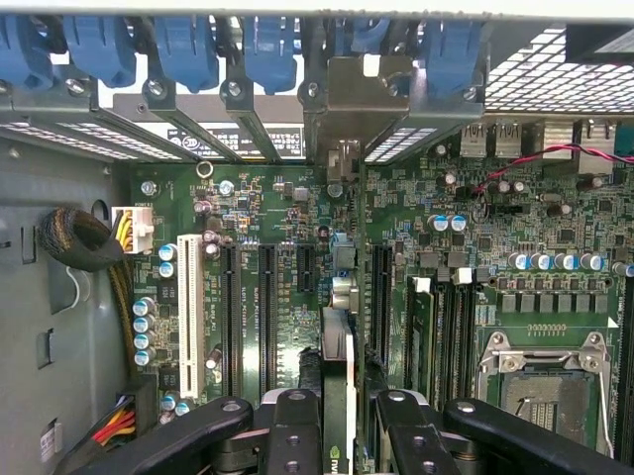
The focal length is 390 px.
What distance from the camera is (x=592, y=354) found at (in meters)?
0.217

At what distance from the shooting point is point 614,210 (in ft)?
0.703

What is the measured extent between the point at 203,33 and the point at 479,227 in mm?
175

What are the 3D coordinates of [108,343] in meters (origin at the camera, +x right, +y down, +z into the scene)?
(-0.107, 0.053, 0.200)

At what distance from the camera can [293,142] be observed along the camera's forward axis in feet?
0.524

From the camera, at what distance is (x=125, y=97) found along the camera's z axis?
4.13 inches

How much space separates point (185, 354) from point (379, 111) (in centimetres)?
16.3

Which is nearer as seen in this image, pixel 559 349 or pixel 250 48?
pixel 250 48

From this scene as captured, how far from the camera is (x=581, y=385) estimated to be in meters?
0.220

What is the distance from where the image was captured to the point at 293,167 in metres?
0.210

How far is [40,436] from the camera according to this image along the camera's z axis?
153 mm

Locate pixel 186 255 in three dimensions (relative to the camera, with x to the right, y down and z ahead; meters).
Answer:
(-0.067, 0.007, 0.202)

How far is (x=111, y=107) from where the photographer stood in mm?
107

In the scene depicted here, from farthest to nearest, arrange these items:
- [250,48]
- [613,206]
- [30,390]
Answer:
[613,206] → [30,390] → [250,48]

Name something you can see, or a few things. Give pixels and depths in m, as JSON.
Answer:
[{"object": "blue clips", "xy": [268, 50], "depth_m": 0.087}, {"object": "gpu", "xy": [337, 387], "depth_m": 0.128}, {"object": "green motherboard", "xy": [249, 212], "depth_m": 0.211}, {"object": "grey metal bracket", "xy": [342, 110], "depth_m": 0.103}]

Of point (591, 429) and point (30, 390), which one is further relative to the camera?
point (591, 429)

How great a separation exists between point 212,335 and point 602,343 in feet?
0.721

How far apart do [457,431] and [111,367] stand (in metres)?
0.180
